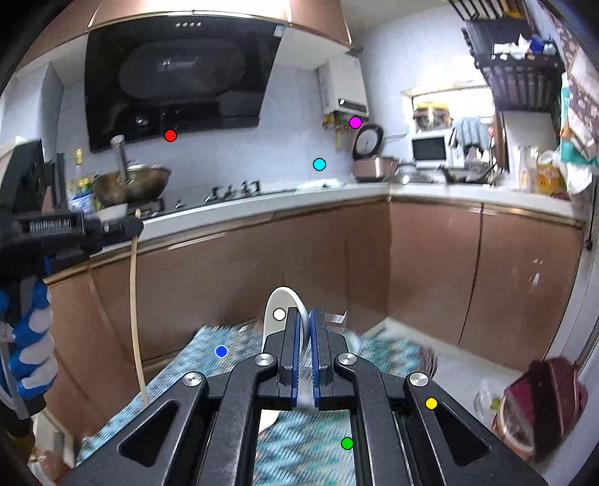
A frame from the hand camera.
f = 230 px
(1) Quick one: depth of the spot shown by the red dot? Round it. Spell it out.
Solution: Eighty-eight centimetres
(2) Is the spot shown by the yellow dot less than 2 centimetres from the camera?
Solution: No
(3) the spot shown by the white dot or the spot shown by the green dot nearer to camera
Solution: The spot shown by the white dot
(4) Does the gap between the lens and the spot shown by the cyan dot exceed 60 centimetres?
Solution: Yes
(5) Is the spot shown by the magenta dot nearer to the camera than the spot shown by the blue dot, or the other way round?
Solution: The spot shown by the blue dot
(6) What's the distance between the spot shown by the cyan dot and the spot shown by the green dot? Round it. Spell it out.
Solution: One hundred forty-five centimetres
